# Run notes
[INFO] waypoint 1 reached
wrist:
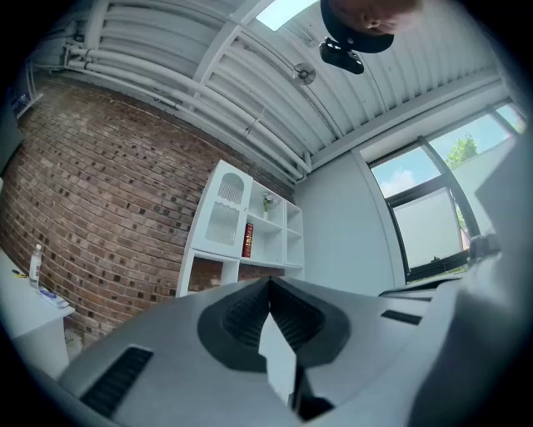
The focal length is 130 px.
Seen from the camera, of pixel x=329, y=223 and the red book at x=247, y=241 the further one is pixel x=329, y=223.
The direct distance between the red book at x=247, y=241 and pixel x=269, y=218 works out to 43 cm.
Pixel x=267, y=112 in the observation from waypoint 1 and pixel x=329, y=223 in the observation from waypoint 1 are 157 cm apart.
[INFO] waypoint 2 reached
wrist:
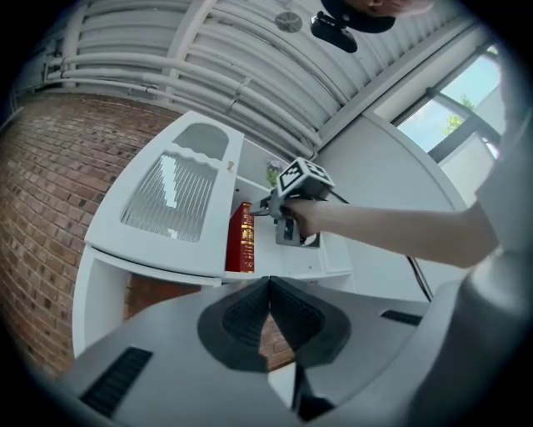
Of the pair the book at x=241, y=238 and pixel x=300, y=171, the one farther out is the book at x=241, y=238.
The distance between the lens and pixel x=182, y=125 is 37 cm.
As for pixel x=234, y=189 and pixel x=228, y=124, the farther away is pixel x=228, y=124.
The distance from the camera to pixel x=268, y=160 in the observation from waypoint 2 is 67 cm.
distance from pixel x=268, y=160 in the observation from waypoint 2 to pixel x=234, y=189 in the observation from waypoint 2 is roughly 32 cm
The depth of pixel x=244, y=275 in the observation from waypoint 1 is 102 cm.
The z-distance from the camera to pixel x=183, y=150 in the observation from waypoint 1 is 100 cm.
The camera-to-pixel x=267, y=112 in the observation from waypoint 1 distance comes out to 133 cm.
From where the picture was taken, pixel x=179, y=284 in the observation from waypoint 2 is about 39 cm away.
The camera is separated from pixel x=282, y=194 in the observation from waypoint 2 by 22 cm.
